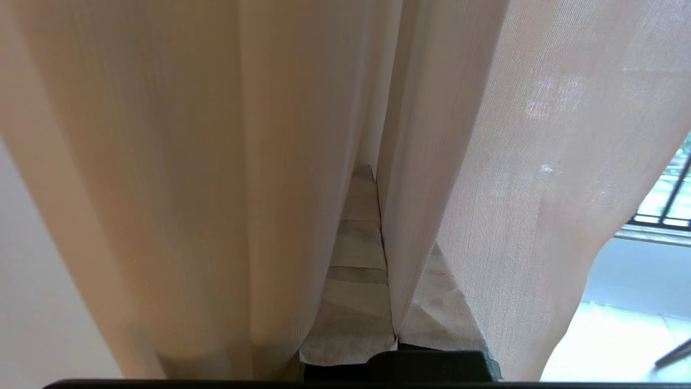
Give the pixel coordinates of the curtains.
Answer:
(216, 162)

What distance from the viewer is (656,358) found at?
51.70 inches

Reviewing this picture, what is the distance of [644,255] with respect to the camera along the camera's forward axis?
141.5 centimetres

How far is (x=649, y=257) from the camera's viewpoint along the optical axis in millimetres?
1412
